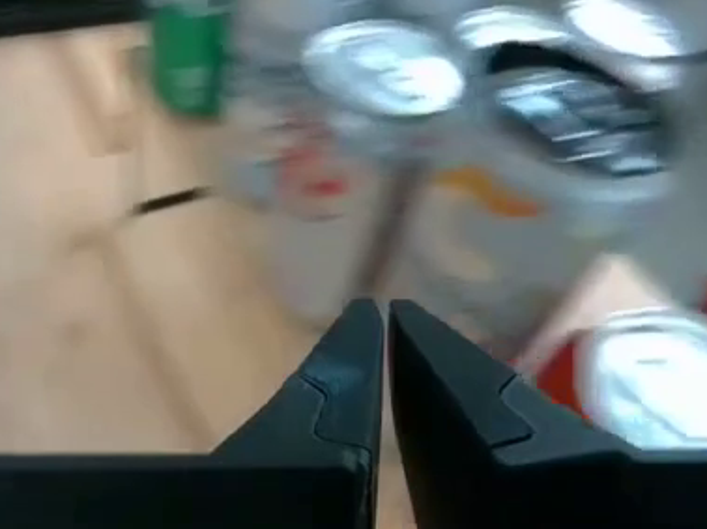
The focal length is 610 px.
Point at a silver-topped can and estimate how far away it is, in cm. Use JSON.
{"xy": [382, 71], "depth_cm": 20.5}
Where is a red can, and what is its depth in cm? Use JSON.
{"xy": [664, 378], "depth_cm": 13.8}
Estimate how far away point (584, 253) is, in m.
0.151
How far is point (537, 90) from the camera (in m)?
0.152
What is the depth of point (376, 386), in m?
0.073
